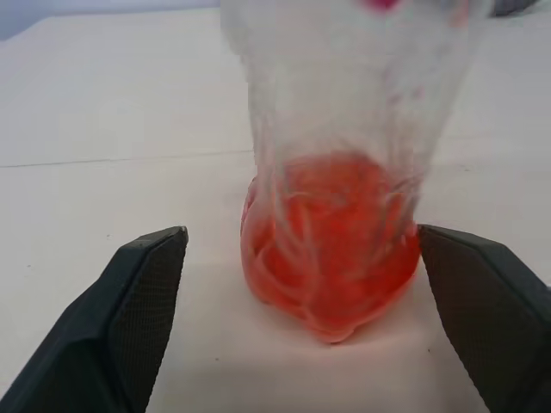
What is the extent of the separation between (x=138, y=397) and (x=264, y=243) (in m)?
0.048

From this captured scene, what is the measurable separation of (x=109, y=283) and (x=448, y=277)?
0.077m

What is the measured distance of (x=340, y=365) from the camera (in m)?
0.108

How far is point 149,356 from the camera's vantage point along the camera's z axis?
7.2 centimetres

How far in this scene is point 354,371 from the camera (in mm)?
106

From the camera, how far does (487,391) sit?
7.0 centimetres

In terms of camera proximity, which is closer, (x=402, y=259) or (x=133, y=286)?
(x=133, y=286)

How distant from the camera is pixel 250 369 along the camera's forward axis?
108mm

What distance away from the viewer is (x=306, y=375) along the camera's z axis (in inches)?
4.23

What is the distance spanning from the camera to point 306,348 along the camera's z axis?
4.43 inches

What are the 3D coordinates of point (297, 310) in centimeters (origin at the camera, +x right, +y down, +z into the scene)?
(0.6, 2.9, 9.5)

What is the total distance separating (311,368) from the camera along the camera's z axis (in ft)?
0.356

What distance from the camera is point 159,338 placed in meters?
0.078

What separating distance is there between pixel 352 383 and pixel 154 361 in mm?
62

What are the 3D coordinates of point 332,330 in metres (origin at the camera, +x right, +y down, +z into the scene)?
(0.016, 0.034, 0.095)

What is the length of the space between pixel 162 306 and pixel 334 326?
0.150 ft

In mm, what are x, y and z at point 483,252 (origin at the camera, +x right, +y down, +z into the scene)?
(45, 10, 73)

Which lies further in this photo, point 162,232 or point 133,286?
point 162,232

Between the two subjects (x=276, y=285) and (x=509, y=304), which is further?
(x=276, y=285)

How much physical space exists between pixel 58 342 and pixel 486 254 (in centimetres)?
8.4
